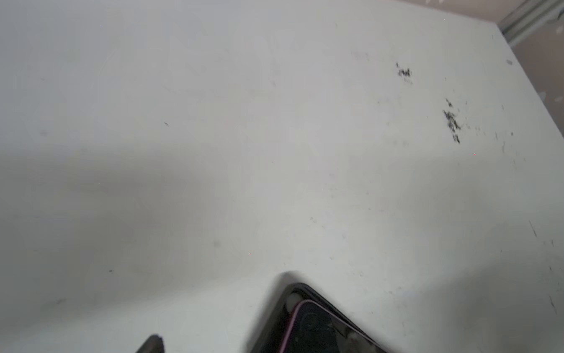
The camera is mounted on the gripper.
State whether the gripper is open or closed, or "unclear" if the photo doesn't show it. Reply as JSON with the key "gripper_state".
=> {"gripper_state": "unclear"}
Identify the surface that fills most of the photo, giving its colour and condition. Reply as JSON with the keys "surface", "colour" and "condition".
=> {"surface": "flat tabletop or panel", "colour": "white", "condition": "scuffed, with dark marks"}
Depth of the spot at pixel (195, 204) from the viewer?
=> 21.5 centimetres from the camera.
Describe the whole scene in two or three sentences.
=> A mostly empty, pale surface fills the view, with dark scuffs and small specks on it and soft shadows across it. At the bottom edge, a dark object with rounded corners and a thin pinkish rim, resembling a phone in a case, is partly in view, and a small dark shape sits to its left. Past the surface's edge at the top right is a brownish area with a pale metallic-looking strip.
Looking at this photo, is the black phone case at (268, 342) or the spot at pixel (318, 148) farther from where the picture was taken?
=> The spot at pixel (318, 148) is deeper.
